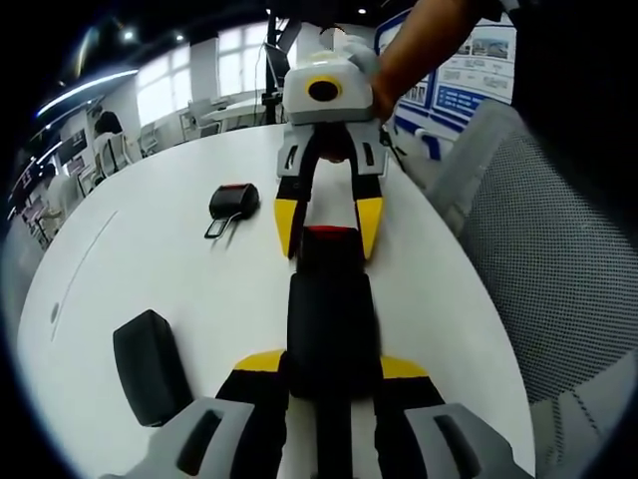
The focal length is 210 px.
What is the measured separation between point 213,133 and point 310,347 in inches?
93.62

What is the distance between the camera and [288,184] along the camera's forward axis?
173 millimetres

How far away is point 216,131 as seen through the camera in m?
1.67

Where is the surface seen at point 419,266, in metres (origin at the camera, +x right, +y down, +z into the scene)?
(0.080, 0.010, 0.177)

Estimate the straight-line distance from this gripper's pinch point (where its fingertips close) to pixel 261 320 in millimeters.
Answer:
58

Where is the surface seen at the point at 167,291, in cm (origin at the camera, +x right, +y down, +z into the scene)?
(-14.7, 3.3, 14.9)

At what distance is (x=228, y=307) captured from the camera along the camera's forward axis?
0.14 metres

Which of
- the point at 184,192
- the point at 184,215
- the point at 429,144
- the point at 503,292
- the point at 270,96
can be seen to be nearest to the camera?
the point at 503,292

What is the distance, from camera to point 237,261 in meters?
0.18

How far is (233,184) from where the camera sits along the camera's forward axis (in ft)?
0.92

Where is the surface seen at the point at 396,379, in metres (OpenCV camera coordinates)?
(0.029, 0.053, 0.076)

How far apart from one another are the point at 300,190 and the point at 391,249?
98mm

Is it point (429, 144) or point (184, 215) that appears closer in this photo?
point (184, 215)

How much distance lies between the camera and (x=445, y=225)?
0.22 m

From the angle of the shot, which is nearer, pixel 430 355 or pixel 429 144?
pixel 430 355

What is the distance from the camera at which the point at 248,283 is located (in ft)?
0.53

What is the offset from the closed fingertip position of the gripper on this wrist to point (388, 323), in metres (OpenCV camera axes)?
(0.038, -0.010, 0.025)

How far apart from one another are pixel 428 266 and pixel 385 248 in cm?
4.4

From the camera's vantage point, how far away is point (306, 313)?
0.381 ft

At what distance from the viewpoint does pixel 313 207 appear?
0.770 ft

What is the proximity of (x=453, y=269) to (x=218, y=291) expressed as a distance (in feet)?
0.69

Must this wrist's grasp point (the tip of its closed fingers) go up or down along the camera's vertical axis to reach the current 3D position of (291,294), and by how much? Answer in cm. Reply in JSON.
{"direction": "up", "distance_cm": 3.5}

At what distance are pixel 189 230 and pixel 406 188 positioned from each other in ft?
0.95

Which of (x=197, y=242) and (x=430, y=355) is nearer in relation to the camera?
(x=430, y=355)

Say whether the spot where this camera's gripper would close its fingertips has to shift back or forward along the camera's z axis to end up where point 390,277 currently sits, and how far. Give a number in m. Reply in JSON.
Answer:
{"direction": "forward", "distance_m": 0.053}

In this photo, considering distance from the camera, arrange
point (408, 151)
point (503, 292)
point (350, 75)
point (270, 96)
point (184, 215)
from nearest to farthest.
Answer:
1. point (350, 75)
2. point (503, 292)
3. point (184, 215)
4. point (270, 96)
5. point (408, 151)

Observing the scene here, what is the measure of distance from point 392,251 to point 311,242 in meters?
0.08
